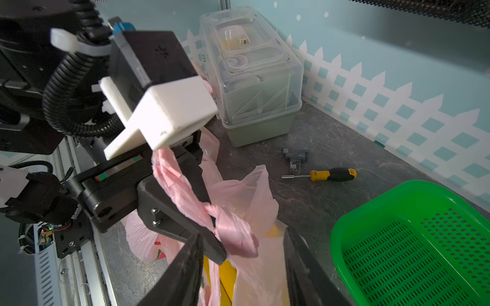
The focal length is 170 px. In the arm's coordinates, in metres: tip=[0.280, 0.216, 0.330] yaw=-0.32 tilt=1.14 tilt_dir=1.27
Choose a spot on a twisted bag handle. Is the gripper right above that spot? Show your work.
Twisted bag handle: at (183, 182)
Where the gripper would land: (249, 282)
Gap right in the image ≈ -0.039 m
Gap up in the image ≈ 0.034 m
Image right, in the arm's axes = (cos(yaw), sin(yaw)) = (cos(-0.32), sin(-0.32)) = (0.949, -0.315)
Image up, in the arm's axes = (-sin(yaw), cos(yaw)) = (0.315, 0.949)
Move = gap right · image right + gap up · image up = -0.039 · (0.949, -0.315) + 0.034 · (0.315, 0.949) = (-0.026, 0.045) m
Target = tip + move = (0.280, 0.216) + (-0.026, 0.045) = (0.254, 0.261) m
Distance to move = √((-0.026)² + 0.045²) = 0.052 m
Lined up (within 0.02 m)? 0.052 ≥ 0.02, so no
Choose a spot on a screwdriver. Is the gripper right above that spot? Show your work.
Screwdriver: at (331, 174)
Where the gripper would land: (249, 282)
Gap right in the image ≈ 0.214 m
Gap up in the image ≈ 0.206 m
Image right, in the arm's axes = (cos(yaw), sin(yaw)) = (cos(-0.32), sin(-0.32)) = (0.949, -0.315)
Image up, in the arm's axes = (-sin(yaw), cos(yaw)) = (0.315, 0.949)
Move = gap right · image right + gap up · image up = 0.214 · (0.949, -0.315) + 0.206 · (0.315, 0.949) = (0.268, 0.128) m
Target = tip + move = (0.280, 0.216) + (0.268, 0.128) = (0.548, 0.344) m
Distance to move = √(0.268² + 0.128²) = 0.297 m
Lined up (within 0.02 m)? 0.297 ≥ 0.02, so no
